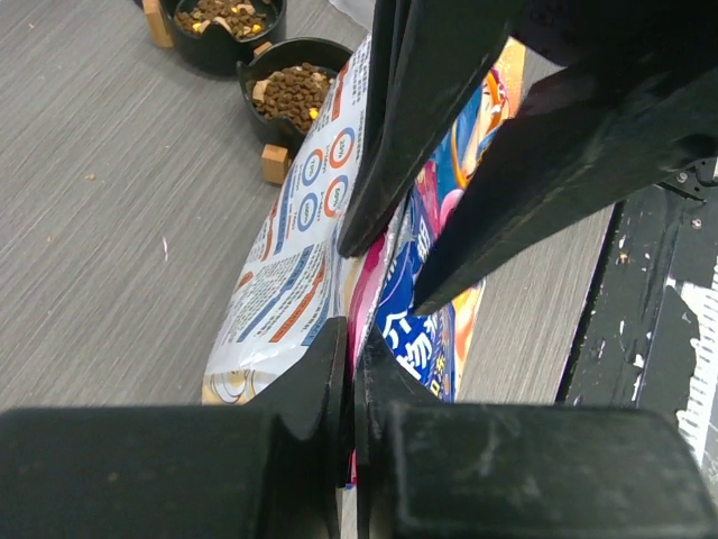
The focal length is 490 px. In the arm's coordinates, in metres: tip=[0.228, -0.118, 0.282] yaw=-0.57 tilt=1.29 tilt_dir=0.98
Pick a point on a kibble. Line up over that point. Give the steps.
Kibble: pixel (288, 96)
Where the gripper would land: (327, 428)
Error right in the image ~ -0.046 m
Error up in the image ~ 0.308 m
Image right, in the arm's axes = (cos(yaw), sin(yaw)) = (cos(-0.57), sin(-0.57)) = (0.842, -0.540)
Image up, in the arm's axes = (-sin(yaw), cos(yaw)) = (0.540, 0.842)
Move = error right * image right + error up * image up = -0.046 * (0.842, -0.540) + 0.308 * (0.540, 0.842) = (0.128, 0.284) m
Target = tip + move = (0.228, -0.118) + (0.128, 0.284) = (0.356, 0.166) m
Distance to move = sqrt(0.128**2 + 0.284**2) = 0.312 m
Lined up before the move (within 0.02 m)? 0.312 >= 0.02, so no
